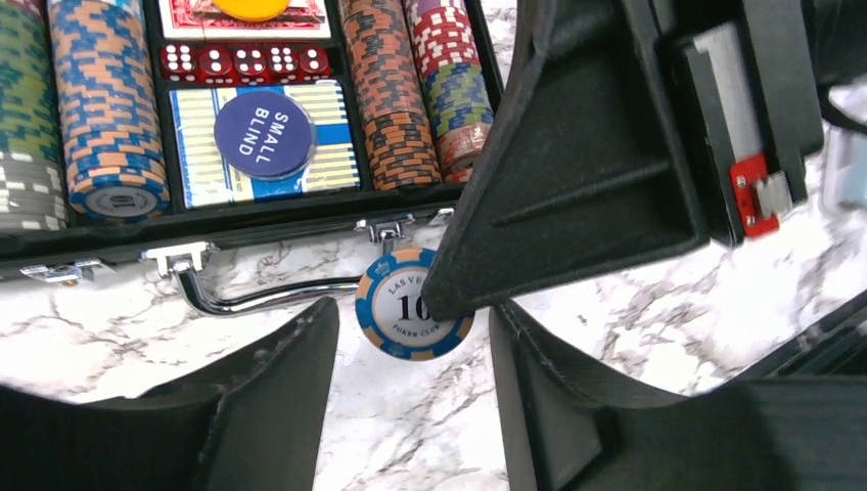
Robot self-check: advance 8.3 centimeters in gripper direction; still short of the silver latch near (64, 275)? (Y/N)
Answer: N
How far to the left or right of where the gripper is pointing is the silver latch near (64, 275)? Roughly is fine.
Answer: Left by 16 centimeters
